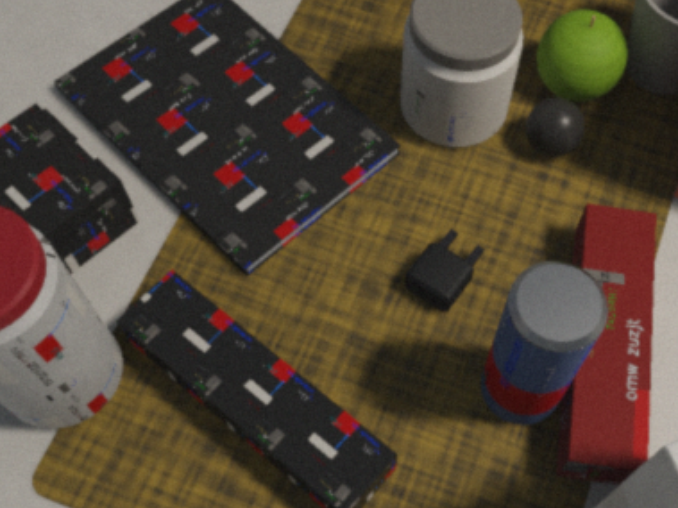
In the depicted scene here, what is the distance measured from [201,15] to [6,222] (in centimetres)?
31.1

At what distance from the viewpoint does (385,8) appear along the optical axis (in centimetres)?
72.2

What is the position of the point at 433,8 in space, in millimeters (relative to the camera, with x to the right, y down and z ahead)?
(64, -163, 589)

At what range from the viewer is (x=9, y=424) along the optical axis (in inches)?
22.26

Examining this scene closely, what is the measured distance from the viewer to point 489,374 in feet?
1.718

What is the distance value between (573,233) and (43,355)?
36.2cm

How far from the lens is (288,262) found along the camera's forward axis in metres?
0.613

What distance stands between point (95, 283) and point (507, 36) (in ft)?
1.059

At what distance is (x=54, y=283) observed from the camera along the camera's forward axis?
45.9 cm

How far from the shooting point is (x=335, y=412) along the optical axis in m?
0.523

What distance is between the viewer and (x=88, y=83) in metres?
0.679

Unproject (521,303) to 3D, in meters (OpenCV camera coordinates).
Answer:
(0.095, 0.025, 0.445)

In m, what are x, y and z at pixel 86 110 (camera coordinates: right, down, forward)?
(-0.183, -0.104, 0.667)

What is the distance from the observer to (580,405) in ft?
1.692

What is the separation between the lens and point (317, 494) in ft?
1.653
